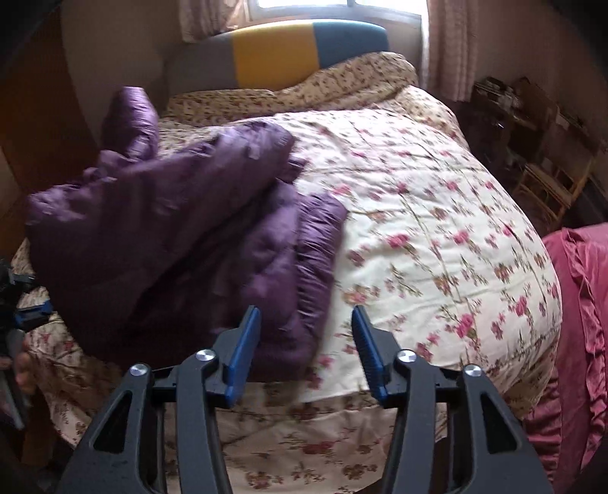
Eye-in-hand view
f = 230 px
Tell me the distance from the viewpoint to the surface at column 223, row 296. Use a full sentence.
The distance between the lens and the surface at column 223, row 296 is 16.9 centimeters.
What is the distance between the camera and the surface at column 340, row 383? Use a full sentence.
The surface at column 340, row 383 lies at roughly 16.8 centimeters from the camera.
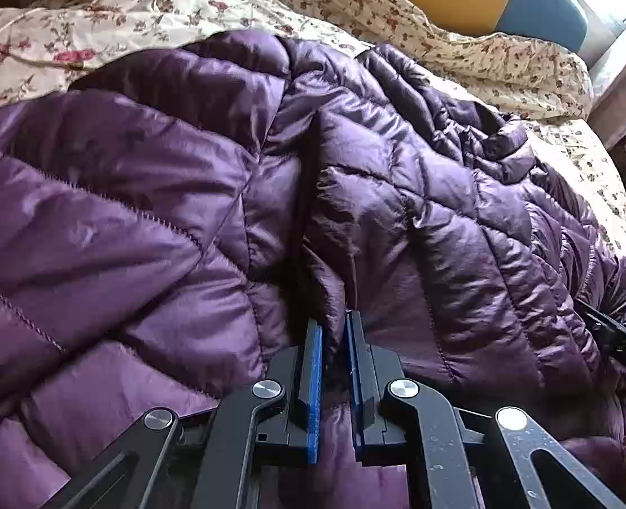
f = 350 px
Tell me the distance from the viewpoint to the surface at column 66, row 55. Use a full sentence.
The distance between the lens and the surface at column 66, row 55 is 15.7 centimeters.
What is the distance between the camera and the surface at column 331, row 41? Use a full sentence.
The surface at column 331, row 41 lies at roughly 42.1 centimeters from the camera.
